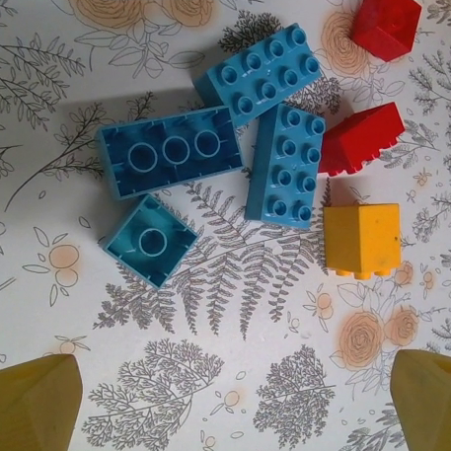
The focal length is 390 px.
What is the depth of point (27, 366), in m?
0.08
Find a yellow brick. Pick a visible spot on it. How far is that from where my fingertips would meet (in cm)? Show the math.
Where the fingertips would meet: at (235, 369), depth ~ 9.4 cm
Yellow brick: at (362, 241), depth ~ 21.5 cm
Ahead = object depth - fingertip depth = 21.5 - 9.4 = 12.1 cm
Right of the fingertips ~ 7.3 cm
Down from the fingertips ~ -2.7 cm
Total distance = sqrt(ahead**2 + right**2 + down**2) = sqrt(12.1**2 + 7.3**2 + (-2.7)**2) = 14.4 cm
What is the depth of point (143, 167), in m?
0.17
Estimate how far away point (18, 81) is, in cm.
16.8
